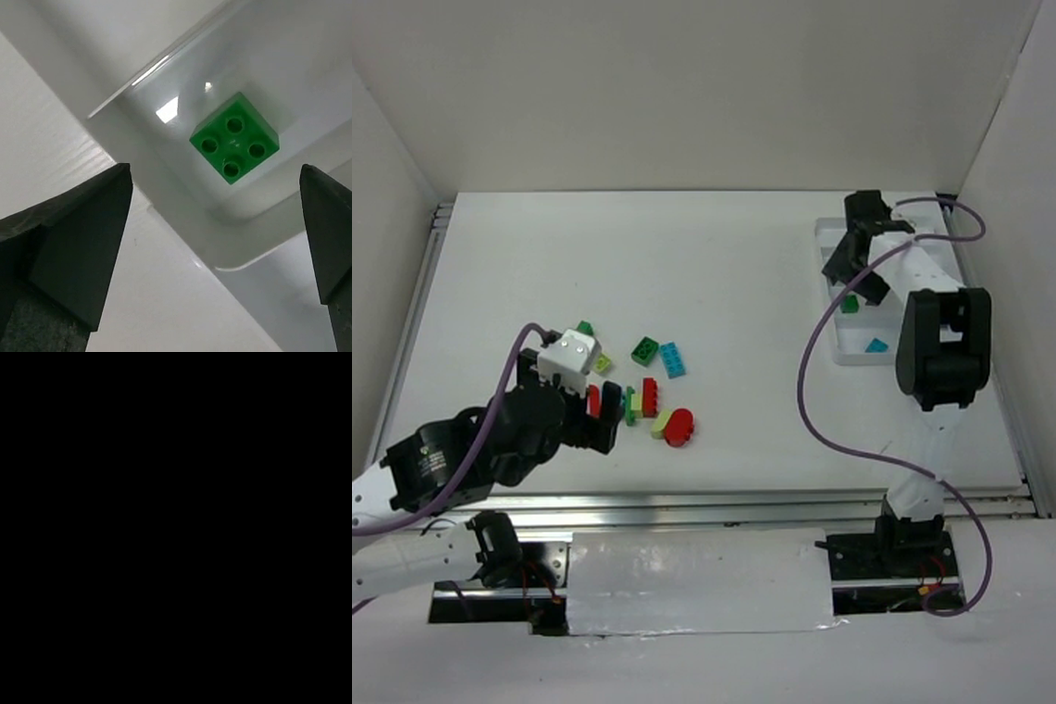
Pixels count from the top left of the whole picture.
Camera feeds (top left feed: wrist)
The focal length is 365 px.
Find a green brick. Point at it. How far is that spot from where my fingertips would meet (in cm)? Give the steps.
Where the fingertips would meet: at (214, 173), depth ≈ 14.9 cm
Green brick: at (234, 140), depth ≈ 17.2 cm
Forward = object depth − fingertip depth = 17.2 − 14.9 = 2.3 cm
Right of the fingertips ≈ 0.9 cm
Down from the fingertips ≈ -1.3 cm
Distance = √(forward² + right² + down²) = √(2.3² + 0.9² + (-1.3)²) = 2.8 cm
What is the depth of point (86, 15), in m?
0.179
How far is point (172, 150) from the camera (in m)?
0.200
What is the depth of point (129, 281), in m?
0.238
